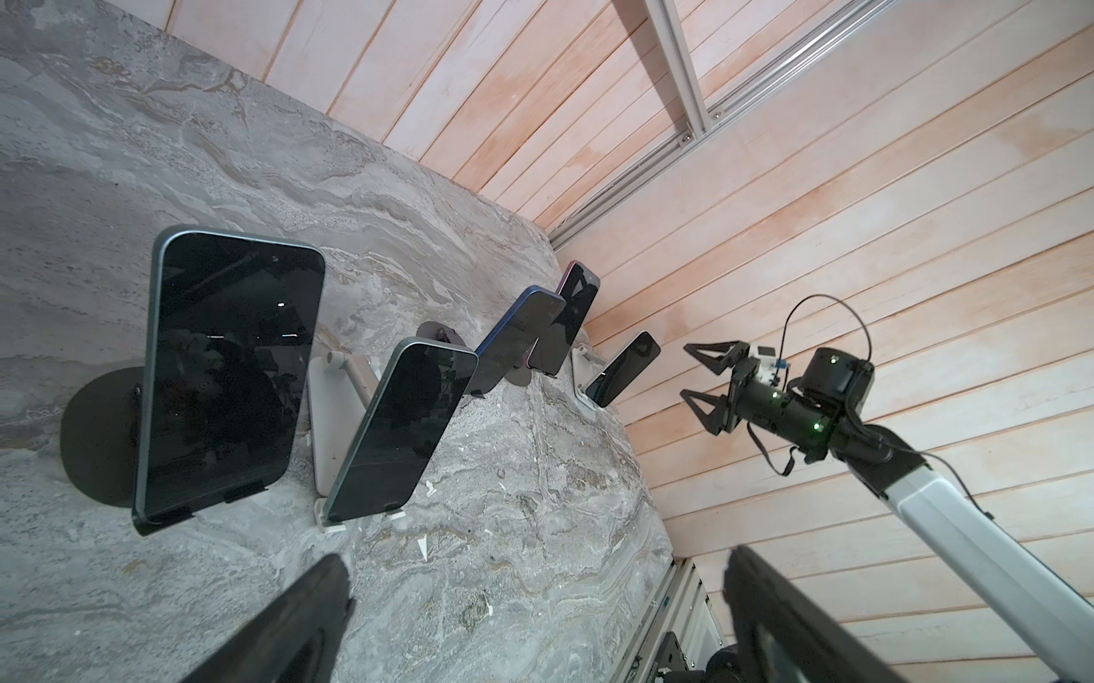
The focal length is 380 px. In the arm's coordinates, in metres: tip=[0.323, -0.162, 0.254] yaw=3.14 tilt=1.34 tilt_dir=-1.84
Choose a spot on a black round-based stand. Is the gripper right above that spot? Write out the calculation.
Black round-based stand: at (100, 418)
Going straight down, the gripper lands at: (208, 670)
Error right in the picture ≈ -0.107 m
Error up in the picture ≈ 0.100 m
Picture right, in the arm's axes = (cos(yaw), sin(yaw)) = (cos(3.14), sin(3.14)) = (-1.000, 0.002)
Picture up, in the arm's axes = (-sin(yaw), cos(yaw)) = (-0.002, -1.000)
Move = error right * picture right + error up * picture up = -0.107 * (-1.000, 0.002) + 0.100 * (-0.002, -1.000) = (0.107, -0.100) m
Goal = tip + move = (0.323, -0.162) + (0.107, -0.100) = (0.430, -0.262) m
Length of the move = sqrt(0.107^2 + (-0.100)^2) = 0.146 m
Lined up (within 0.02 m)? 0.146 >= 0.02, so no
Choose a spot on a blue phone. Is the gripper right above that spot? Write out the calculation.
Blue phone: at (537, 307)
Going straight down, the gripper lands at: (208, 670)
Error right in the picture ≈ 0.114 m
Error up in the picture ≈ 0.267 m
Picture right, in the arm's axes = (cos(yaw), sin(yaw)) = (cos(3.14), sin(3.14)) = (-1.000, 0.002)
Picture up, in the arm's axes = (-sin(yaw), cos(yaw)) = (-0.002, -1.000)
Move = error right * picture right + error up * picture up = 0.114 * (-1.000, 0.002) + 0.267 * (-0.002, -1.000) = (-0.115, -0.267) m
Goal = tip + move = (0.323, -0.162) + (-0.115, -0.267) = (0.208, -0.429) m
Length of the move = sqrt((-0.115)^2 + (-0.267)^2) = 0.291 m
Lined up (within 0.02 m)? 0.291 >= 0.02, so no
